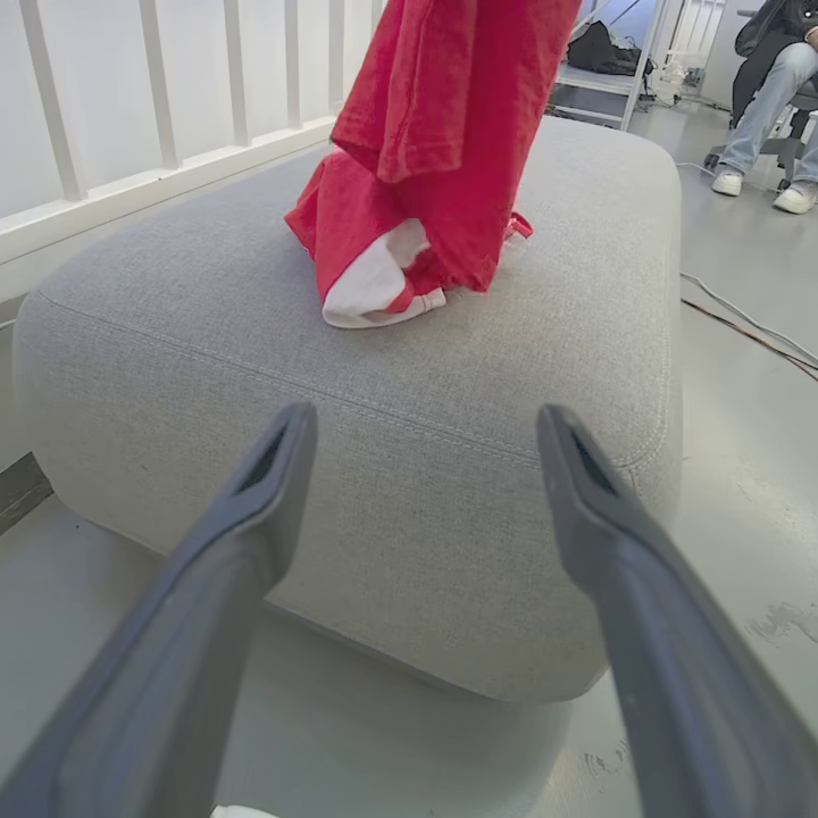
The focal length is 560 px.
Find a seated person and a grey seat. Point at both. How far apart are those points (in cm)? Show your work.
Seated person: pixel (817, 57), depth ≈ 181.9 cm
Grey seat: pixel (362, 342), depth ≈ 37.3 cm
Offset across the image ≈ 180.9 cm
Depth offset = 181.9 - 37.3 = 144.6 cm
Distance = sqrt(offset across the image^2 + depth offset^2) = sqrt(180.9^2 + 144.6^2) = 231.6 cm
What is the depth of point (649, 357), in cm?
41.0
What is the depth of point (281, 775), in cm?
45.1
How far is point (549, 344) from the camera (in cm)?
38.3
